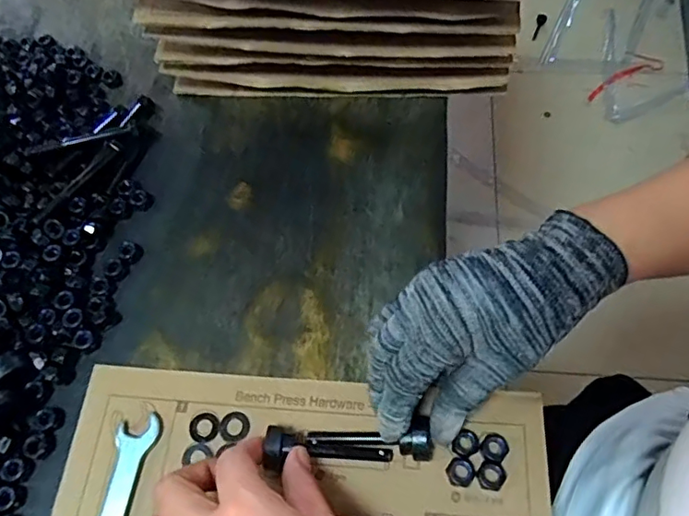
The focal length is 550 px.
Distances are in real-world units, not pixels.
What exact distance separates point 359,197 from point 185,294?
0.154 meters

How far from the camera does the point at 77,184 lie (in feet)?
1.444

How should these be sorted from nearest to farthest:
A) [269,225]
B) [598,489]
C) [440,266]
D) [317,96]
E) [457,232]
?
1. [440,266]
2. [598,489]
3. [269,225]
4. [317,96]
5. [457,232]

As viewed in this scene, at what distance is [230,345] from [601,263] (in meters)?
0.246

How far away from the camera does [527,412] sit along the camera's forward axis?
1.144 feet

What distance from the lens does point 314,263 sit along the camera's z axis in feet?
1.367

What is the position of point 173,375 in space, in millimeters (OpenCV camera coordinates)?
(-117, 81, 379)

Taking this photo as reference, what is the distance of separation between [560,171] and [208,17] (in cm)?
108.0

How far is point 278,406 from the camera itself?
36.7 centimetres

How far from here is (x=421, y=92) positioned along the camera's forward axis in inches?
18.91

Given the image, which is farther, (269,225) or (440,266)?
(269,225)

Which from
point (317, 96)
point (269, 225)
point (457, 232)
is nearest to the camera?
point (269, 225)

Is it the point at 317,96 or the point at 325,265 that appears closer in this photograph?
the point at 325,265

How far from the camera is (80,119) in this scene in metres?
0.478

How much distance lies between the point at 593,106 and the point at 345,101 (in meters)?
1.145

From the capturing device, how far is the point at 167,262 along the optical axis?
42.4 centimetres

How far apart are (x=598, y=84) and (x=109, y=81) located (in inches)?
50.97

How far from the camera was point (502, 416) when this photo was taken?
0.351 metres

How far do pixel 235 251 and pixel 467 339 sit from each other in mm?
206

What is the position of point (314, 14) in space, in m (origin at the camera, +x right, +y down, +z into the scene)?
(-0.023, -0.181, 0.409)

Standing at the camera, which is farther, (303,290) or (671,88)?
(671,88)

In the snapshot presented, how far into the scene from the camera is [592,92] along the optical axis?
1.417 m

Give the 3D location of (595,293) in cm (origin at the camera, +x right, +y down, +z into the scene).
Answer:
(13.6, 1.9, 29.8)
